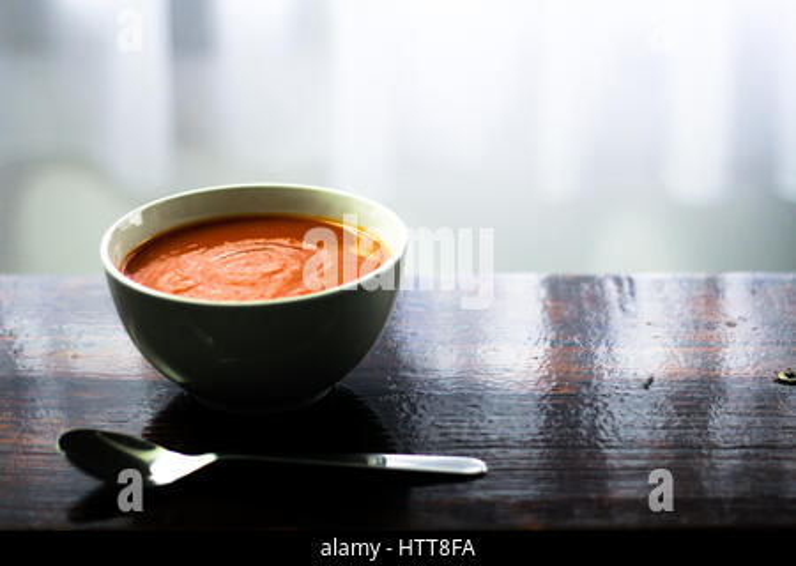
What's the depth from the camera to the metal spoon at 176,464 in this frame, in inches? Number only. 24.6
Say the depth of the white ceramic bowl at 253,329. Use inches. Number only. 24.1
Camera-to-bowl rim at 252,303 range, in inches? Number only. 23.9
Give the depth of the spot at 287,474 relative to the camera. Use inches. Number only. 24.7
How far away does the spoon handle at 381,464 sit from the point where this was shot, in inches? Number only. 24.5
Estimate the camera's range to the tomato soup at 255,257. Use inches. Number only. 26.7
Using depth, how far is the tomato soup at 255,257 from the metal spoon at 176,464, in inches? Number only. 4.3
